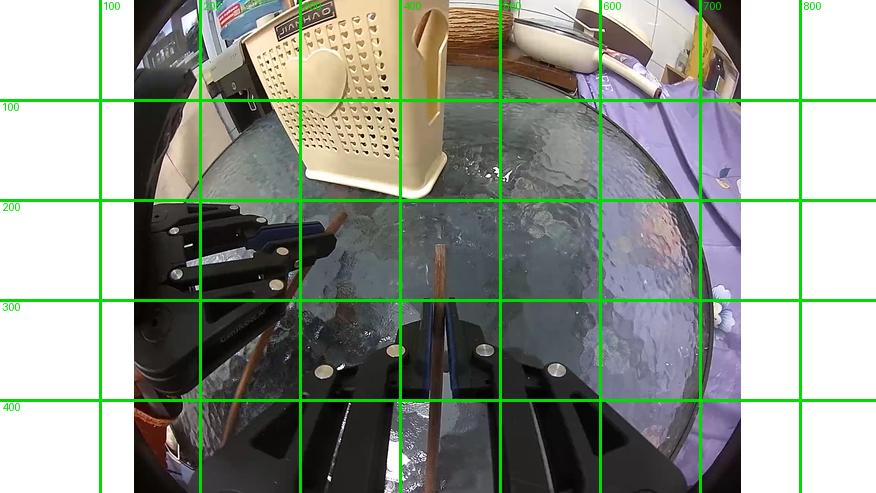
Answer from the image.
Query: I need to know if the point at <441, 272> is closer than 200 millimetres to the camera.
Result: yes
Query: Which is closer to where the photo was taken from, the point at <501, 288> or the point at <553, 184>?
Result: The closer one is the point at <501, 288>.
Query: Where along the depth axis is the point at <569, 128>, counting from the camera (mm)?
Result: 246 millimetres, roughly.
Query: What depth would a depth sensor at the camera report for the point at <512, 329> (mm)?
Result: Close to 124 millimetres.
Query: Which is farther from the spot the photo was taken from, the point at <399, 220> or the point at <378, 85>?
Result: That would be the point at <399, 220>.
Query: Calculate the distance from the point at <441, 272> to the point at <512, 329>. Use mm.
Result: Approximately 54 millimetres.
